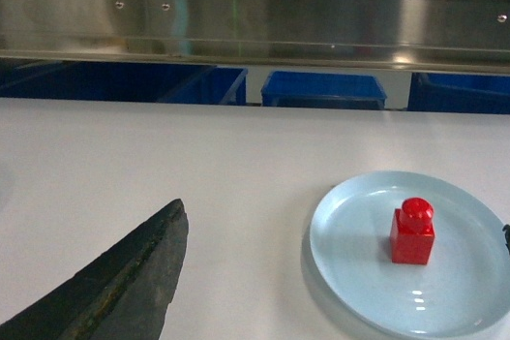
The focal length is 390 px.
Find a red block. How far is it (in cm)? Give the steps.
Pixel: (412, 231)
Endpoints: (410, 263), (415, 197)
Span in the image = √((415 - 410)² + (263 - 197)²) = 66 px
Actual span ≈ 5.9 cm
Depth = focal length · actual span / span in the image = 390 · 5.9 / 66 = 34.9 cm
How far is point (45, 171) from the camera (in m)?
0.434
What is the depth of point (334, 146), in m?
0.494
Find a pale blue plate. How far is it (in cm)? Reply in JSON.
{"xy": [384, 293], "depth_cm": 31.1}
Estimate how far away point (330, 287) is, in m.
0.305
